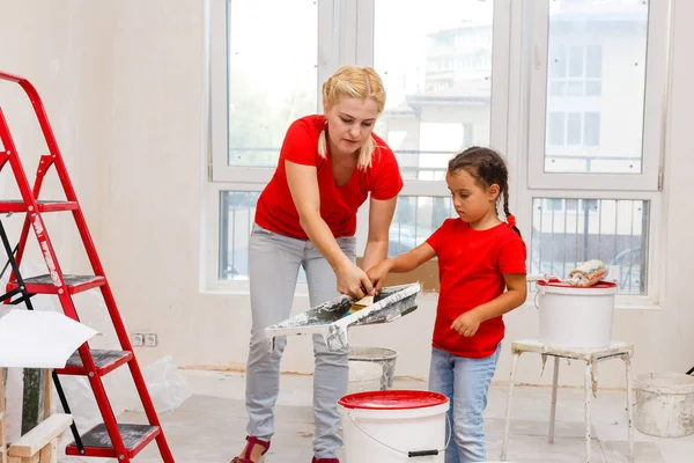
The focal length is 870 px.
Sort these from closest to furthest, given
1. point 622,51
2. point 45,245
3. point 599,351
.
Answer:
point 45,245, point 599,351, point 622,51

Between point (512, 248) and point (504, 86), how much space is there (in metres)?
1.98

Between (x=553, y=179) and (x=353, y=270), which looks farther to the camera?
(x=553, y=179)

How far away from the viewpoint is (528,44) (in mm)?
4145

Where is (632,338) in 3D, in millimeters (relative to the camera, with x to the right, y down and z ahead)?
(1330, 499, 4051)

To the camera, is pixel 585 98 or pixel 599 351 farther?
pixel 585 98

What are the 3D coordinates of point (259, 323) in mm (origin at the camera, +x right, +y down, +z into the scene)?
(-266, 280, 2641)

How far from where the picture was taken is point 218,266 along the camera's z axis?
176 inches

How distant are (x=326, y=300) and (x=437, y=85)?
1.90 meters

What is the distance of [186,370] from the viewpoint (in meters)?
4.30

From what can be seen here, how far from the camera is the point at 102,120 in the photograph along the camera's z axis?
13.8 ft

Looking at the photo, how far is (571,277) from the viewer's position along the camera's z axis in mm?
2936

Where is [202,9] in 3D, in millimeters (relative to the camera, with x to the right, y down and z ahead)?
(-701, -1078, 4227)

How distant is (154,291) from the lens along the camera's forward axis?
4.32m

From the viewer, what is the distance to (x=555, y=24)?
13.6ft

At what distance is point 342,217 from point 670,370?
2149 mm

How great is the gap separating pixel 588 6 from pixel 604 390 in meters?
1.81

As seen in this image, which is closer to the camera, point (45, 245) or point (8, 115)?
point (45, 245)

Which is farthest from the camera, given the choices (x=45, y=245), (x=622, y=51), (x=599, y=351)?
(x=622, y=51)

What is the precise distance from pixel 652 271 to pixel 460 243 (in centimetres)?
207

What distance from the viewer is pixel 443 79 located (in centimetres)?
423

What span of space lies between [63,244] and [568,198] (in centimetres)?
235

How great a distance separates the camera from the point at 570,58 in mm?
4145
